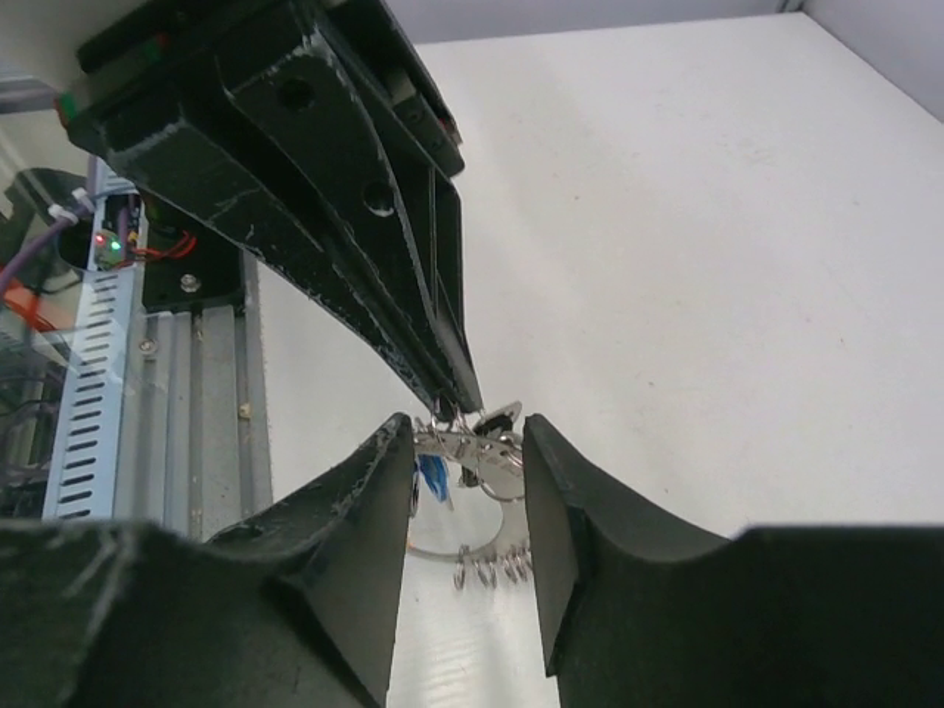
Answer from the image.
What is the remaining forward travel for the fingers to reach the blue-tagged key, in m?
Answer:
0.019 metres
Relative to the hand, does the blue-tagged key fall on the left or right?
(A) right (B) left
Answer:
B
